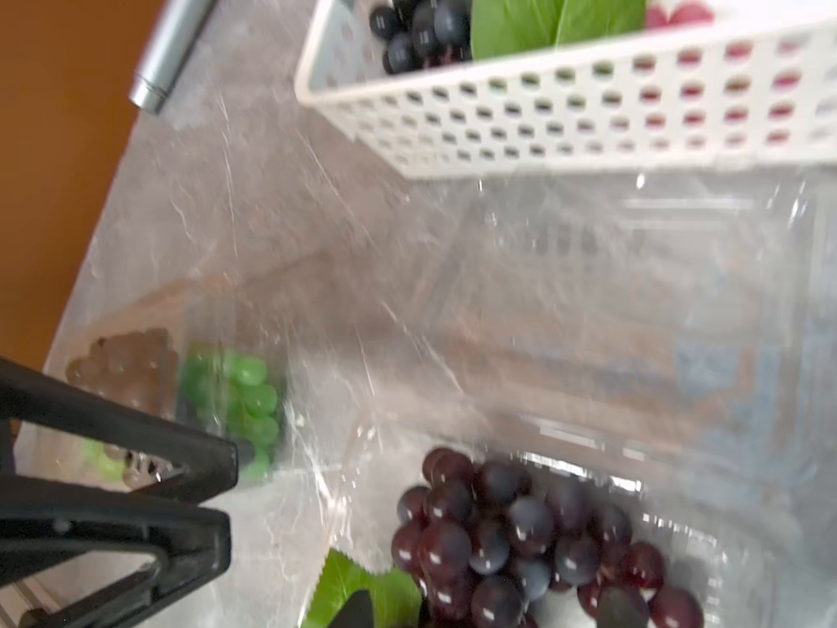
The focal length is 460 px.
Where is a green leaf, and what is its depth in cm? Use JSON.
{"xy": [546, 1], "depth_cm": 18.2}
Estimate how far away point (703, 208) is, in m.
0.216
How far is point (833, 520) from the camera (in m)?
0.170
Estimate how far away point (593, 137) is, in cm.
20.1
